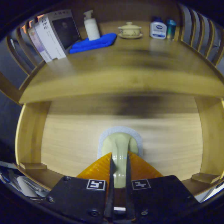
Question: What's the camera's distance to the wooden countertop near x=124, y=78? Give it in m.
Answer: 0.158

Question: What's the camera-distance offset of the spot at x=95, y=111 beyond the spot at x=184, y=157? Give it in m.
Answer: 0.102

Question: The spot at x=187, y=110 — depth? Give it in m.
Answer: 0.229

